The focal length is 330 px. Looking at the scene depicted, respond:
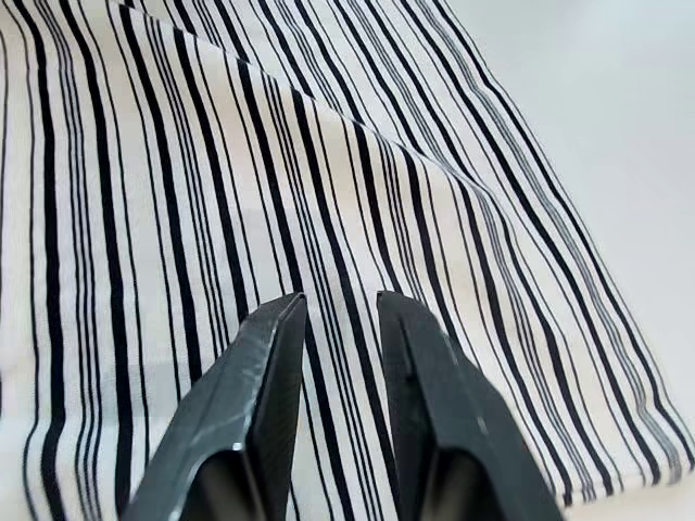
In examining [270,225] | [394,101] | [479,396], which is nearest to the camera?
[479,396]

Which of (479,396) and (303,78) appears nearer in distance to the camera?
(479,396)

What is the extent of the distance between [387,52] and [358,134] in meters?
0.071

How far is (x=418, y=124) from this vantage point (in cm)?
17.0

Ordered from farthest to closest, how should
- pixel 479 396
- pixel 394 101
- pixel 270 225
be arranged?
1. pixel 394 101
2. pixel 270 225
3. pixel 479 396

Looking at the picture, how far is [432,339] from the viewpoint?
70 mm

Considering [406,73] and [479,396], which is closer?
[479,396]

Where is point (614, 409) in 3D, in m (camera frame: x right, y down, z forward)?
(0.109, 0.053, 0.133)

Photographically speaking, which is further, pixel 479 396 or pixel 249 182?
pixel 249 182

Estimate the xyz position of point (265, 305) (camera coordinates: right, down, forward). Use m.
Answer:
(-0.021, 0.007, 0.085)

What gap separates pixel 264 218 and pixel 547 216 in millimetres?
135

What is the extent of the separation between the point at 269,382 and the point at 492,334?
0.106 metres

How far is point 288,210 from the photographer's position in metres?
0.138

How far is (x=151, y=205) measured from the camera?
0.130m

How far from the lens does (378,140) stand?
0.151 metres

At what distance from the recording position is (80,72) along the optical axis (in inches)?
5.47

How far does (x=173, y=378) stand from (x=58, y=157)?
0.326 feet

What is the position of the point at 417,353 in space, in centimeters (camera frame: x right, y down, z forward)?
(1.4, 1.5, 6.6)

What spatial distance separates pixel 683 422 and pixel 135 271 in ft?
0.748

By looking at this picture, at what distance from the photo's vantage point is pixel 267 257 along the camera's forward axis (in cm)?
13.2

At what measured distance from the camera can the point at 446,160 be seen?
165 millimetres

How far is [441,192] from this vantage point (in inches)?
5.82

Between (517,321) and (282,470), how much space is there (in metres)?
0.115
